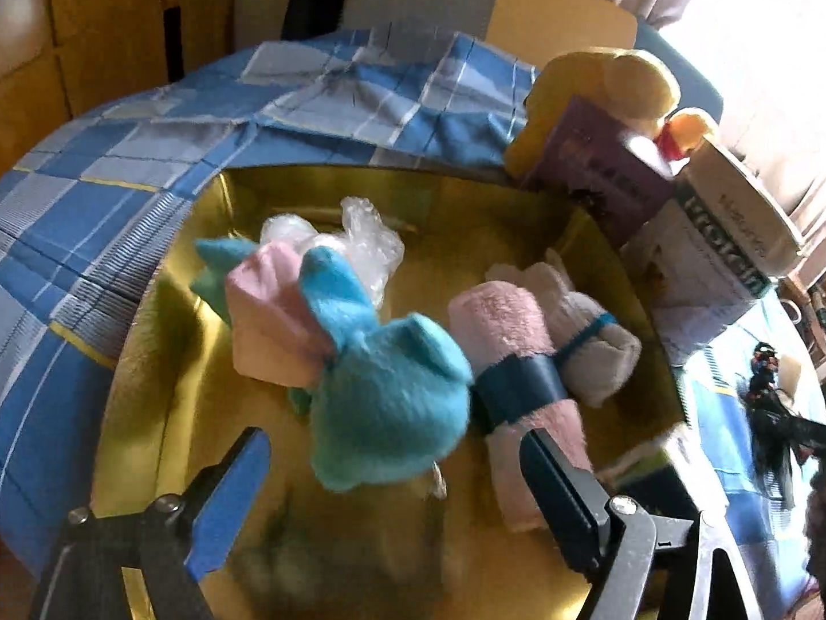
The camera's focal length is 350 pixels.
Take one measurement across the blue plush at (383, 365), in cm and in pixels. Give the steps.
Physical span ≈ 5.1 cm
Endpoints: (324, 369), (466, 360)
Apparent span = √((466 - 324)² + (369 - 360)²) = 142 px
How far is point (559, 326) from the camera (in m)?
0.172
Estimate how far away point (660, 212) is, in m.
0.202
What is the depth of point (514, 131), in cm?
38.3
